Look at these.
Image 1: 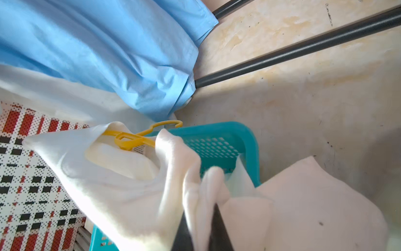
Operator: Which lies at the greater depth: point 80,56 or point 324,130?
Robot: Point 80,56.
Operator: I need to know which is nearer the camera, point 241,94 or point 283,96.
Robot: Point 283,96.
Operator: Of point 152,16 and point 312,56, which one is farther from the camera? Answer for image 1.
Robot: Point 152,16.
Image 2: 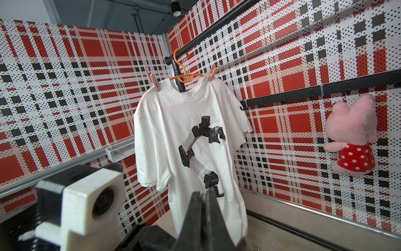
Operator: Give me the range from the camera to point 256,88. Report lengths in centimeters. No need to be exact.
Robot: About 60cm.
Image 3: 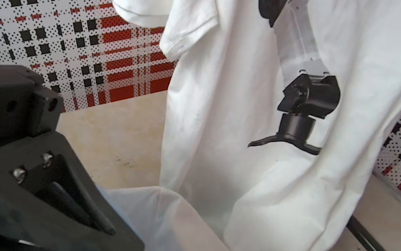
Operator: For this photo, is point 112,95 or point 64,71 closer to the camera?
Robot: Point 64,71.
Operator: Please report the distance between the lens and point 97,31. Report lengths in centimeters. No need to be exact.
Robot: About 61cm.
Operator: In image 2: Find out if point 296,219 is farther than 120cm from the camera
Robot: No.
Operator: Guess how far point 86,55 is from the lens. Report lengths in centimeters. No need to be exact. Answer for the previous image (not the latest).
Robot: About 62cm.
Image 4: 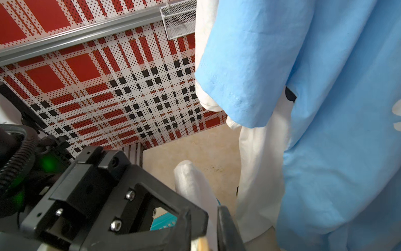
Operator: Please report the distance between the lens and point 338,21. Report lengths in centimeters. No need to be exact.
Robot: About 13cm.
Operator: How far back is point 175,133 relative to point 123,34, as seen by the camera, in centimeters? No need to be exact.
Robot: About 27cm.
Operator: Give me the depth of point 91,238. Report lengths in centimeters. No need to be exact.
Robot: About 11cm.
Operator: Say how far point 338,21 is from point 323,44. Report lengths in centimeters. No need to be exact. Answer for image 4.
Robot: About 2cm.
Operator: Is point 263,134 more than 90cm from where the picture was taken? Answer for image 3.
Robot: No.
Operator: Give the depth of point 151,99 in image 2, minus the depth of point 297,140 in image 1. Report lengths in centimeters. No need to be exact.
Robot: 21cm.
